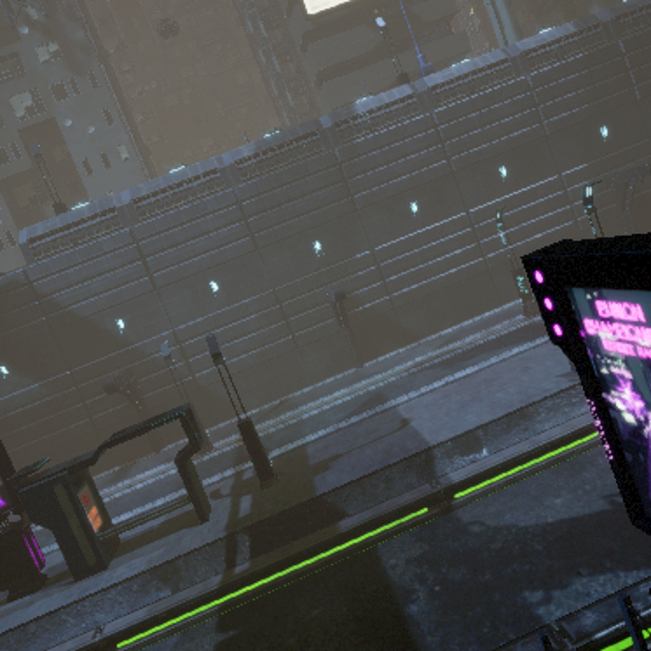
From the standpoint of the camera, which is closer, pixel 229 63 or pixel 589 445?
pixel 589 445

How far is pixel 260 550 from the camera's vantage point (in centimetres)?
1696

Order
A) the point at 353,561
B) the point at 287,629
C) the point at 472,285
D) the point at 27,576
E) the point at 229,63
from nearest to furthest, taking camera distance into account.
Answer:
the point at 287,629, the point at 353,561, the point at 27,576, the point at 472,285, the point at 229,63

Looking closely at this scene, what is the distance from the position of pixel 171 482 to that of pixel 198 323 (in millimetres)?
9432

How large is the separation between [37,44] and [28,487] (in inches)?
1492

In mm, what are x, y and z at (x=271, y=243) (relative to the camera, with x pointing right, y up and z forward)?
(-3032, 4636, 30984)

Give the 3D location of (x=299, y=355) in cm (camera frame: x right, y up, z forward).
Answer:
(-151, -163, 3194)

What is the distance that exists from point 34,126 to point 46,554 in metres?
34.0

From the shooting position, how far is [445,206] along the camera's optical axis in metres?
32.1

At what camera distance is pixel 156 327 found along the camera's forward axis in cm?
3090

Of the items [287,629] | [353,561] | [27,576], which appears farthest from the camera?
[27,576]

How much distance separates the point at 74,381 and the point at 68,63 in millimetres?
26487

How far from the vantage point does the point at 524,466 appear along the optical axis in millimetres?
16146

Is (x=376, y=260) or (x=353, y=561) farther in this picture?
(x=376, y=260)

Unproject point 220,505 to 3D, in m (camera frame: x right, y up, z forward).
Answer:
(-3.68, -6.25, 19.81)

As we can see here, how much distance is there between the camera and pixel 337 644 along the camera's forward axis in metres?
12.4

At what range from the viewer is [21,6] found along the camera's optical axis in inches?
1540

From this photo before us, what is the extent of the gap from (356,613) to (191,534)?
722 centimetres

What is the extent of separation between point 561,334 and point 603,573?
25.6ft

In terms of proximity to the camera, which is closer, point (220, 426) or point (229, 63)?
point (220, 426)

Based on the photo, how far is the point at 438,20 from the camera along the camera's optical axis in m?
42.6

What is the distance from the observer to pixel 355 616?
13.1m

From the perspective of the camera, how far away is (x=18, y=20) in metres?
41.3
